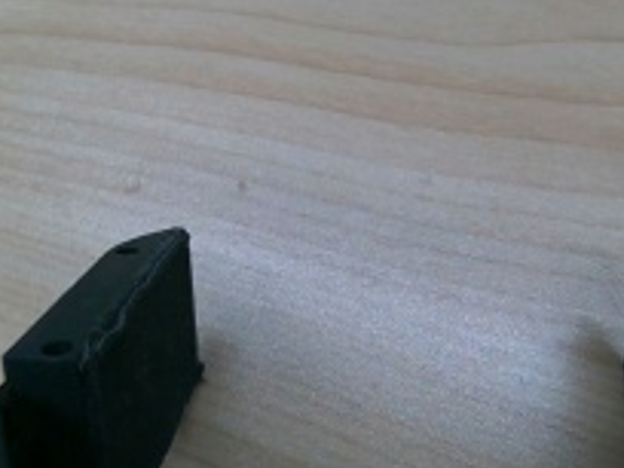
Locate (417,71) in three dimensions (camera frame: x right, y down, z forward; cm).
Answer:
(2.2, -3.3, 13.4)

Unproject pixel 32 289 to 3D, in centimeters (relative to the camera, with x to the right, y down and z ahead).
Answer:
(-4.7, 0.9, 11.5)

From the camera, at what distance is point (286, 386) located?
10.5 cm

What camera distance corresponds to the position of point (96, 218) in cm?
12.1

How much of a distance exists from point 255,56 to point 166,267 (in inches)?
2.71

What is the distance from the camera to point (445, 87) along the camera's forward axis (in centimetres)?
13.2

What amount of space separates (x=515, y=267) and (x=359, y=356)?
0.103 ft

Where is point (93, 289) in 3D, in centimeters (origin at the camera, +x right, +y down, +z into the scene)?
(-2.4, 0.6, 7.5)

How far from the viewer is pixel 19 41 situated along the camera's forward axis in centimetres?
14.3

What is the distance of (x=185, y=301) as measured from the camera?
8.8 centimetres

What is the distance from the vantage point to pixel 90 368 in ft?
0.206

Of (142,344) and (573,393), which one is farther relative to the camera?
(573,393)

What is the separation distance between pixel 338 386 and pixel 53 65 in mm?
88

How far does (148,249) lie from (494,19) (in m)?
0.094

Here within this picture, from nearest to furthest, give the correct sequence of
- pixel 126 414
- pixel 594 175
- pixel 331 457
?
1. pixel 126 414
2. pixel 331 457
3. pixel 594 175

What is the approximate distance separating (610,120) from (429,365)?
2.44 inches

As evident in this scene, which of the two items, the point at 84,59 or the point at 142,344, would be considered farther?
the point at 84,59

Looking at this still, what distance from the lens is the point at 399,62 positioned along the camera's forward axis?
136 millimetres

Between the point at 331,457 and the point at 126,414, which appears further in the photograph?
the point at 331,457

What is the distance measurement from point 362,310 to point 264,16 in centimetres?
7.0

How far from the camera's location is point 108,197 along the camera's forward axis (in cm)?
12.3

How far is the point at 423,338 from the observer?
0.351ft

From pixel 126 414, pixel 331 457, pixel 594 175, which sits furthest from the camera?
pixel 594 175
